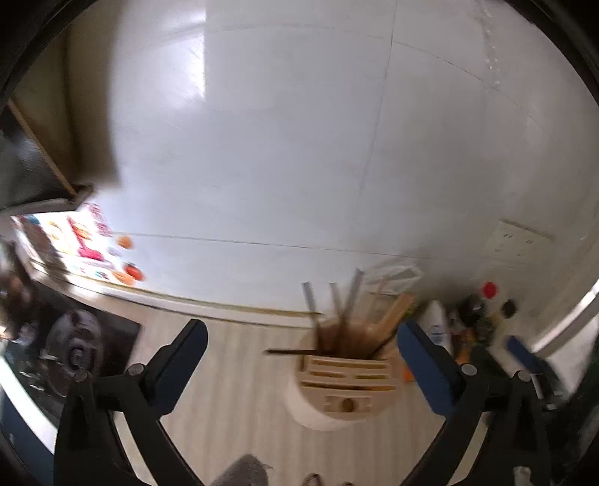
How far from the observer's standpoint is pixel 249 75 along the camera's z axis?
0.18 metres

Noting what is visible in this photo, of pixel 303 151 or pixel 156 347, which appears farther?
pixel 156 347

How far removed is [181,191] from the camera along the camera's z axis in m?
0.28

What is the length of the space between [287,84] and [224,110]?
74 millimetres

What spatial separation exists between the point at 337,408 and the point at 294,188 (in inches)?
10.49

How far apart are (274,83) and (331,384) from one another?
332 millimetres

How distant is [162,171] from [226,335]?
35.8cm

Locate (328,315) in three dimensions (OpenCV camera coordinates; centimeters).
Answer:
(5.5, 13.0, 46.6)

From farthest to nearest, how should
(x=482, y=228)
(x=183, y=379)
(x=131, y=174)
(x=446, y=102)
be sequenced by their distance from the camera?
(x=482, y=228)
(x=131, y=174)
(x=446, y=102)
(x=183, y=379)

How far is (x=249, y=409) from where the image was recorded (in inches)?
13.81

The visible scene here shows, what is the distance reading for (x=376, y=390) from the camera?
0.740ft

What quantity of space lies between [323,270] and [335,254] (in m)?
0.04

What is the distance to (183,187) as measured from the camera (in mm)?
275

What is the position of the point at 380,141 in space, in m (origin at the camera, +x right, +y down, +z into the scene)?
(0.089, -0.127, 0.226)

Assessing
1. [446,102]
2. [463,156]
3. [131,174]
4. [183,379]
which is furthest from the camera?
[131,174]

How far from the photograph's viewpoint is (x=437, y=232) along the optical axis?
30.8 cm

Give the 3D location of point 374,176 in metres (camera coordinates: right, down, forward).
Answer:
(0.087, -0.094, 0.258)

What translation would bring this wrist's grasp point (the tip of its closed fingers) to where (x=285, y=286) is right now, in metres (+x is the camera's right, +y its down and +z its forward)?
(-0.029, 0.025, 0.279)

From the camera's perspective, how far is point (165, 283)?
431mm

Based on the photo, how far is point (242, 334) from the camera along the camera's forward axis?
0.47 m

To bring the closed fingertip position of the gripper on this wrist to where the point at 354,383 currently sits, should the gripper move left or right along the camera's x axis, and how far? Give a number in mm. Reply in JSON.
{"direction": "right", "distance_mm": 62}

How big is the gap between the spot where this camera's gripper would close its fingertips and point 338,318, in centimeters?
18.0

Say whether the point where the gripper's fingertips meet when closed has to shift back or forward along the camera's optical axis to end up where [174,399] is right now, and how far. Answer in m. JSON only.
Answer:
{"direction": "back", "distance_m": 0.060}

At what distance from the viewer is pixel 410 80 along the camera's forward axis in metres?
0.17

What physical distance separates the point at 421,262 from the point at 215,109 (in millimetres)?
378

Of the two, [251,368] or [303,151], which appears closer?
[303,151]
